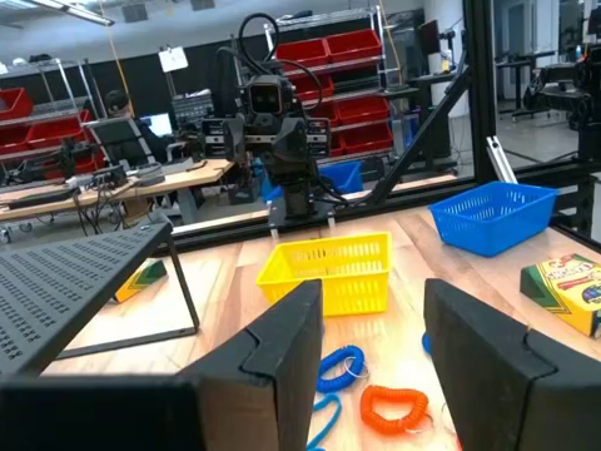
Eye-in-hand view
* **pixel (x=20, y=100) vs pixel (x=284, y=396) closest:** pixel (x=284, y=396)
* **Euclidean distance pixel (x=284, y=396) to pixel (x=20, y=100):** 15.7 feet
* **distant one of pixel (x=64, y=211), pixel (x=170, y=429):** pixel (x=64, y=211)
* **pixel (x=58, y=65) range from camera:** 13.9 feet
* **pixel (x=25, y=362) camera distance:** 0.8 feet
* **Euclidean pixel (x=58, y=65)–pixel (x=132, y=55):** 2.3 feet
